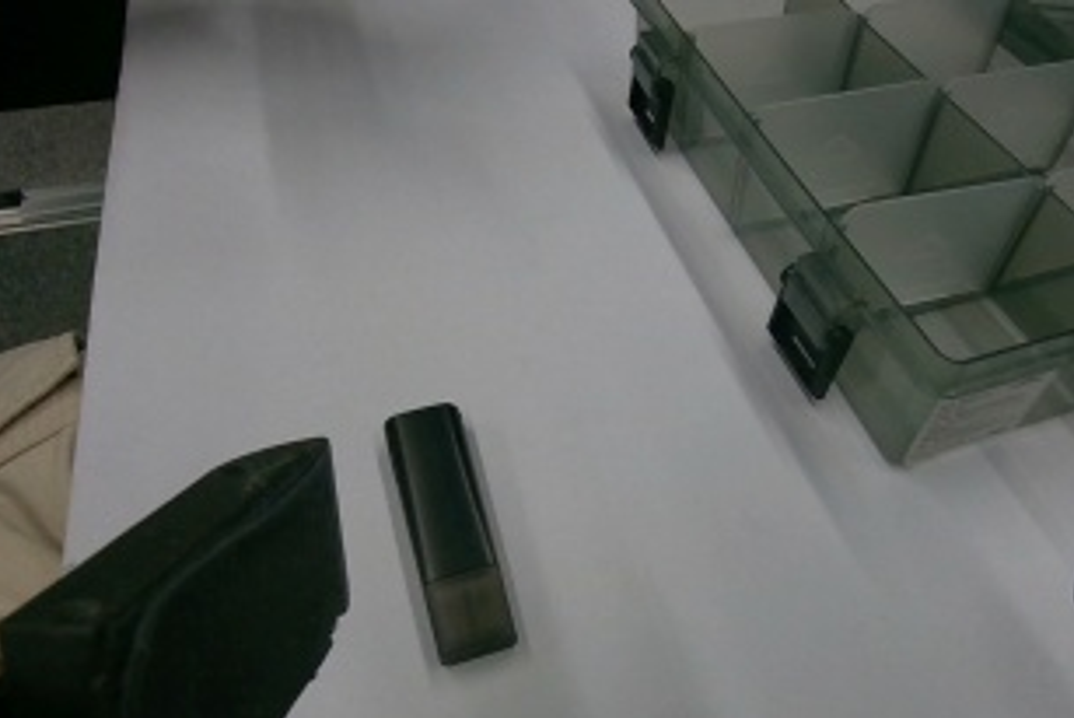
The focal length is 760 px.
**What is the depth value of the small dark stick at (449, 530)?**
16.6 cm.

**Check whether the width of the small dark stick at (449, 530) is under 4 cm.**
Yes.

